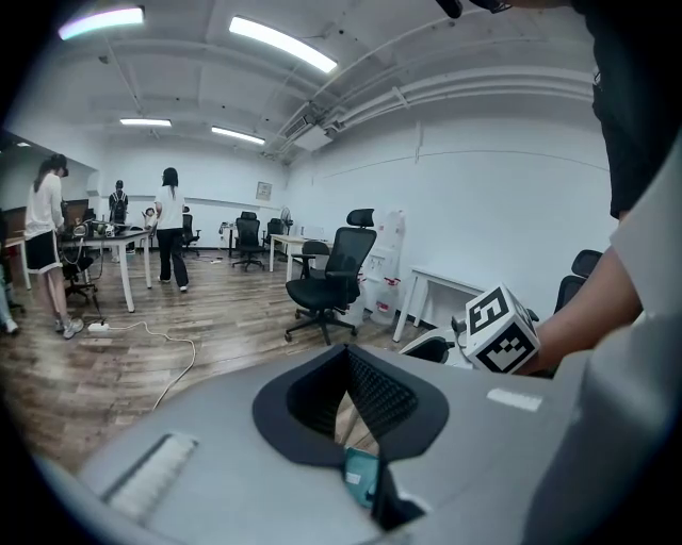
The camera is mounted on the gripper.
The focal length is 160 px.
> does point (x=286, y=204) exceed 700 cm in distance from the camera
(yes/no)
No
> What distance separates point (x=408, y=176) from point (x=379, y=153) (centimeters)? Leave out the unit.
68
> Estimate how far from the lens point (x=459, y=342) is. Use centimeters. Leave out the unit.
17
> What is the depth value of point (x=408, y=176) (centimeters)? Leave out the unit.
179
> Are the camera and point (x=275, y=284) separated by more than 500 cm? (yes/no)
No
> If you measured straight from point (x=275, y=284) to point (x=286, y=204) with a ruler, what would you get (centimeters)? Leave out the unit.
309
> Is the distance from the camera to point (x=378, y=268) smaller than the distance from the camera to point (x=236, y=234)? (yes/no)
Yes
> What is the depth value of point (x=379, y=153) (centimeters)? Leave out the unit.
206
